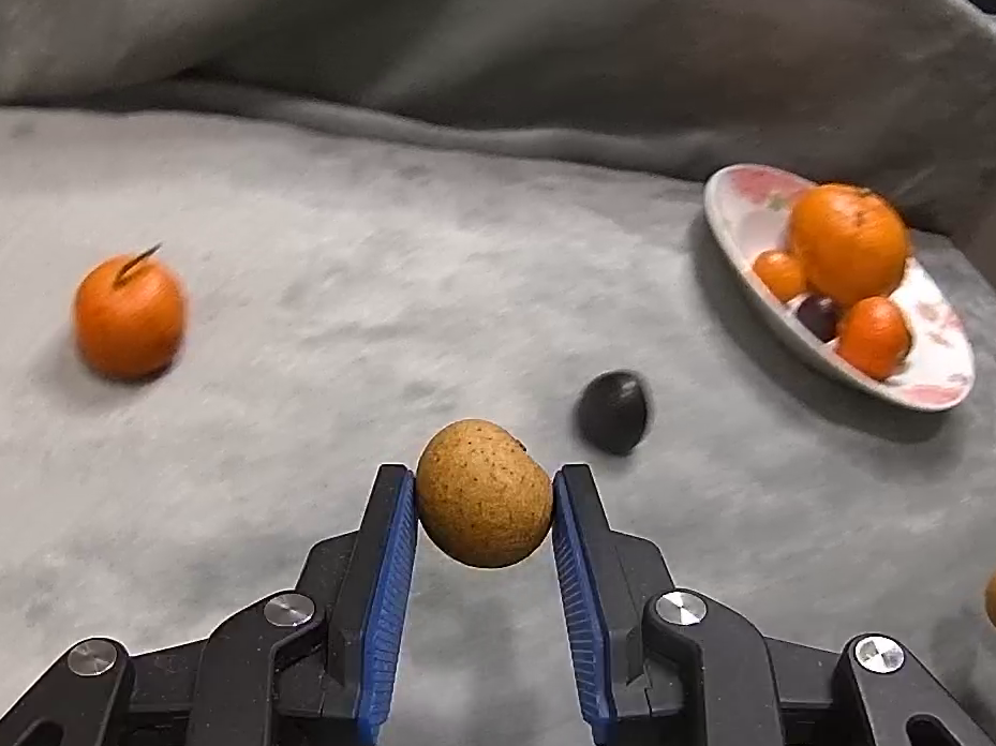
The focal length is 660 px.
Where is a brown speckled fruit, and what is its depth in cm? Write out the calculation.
Pixel: (482, 490)
Opposite edges: (431, 439), (529, 553)
Span in the image = √((529 - 431)² + (553 - 439)²) = 150 px
Physical span ≈ 2.7 cm
Depth = focal length · physical span / span in the image = 660 · 2.7 / 150 = 11.9 cm
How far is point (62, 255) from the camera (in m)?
0.202
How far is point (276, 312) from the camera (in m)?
0.217
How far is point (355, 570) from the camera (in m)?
0.088
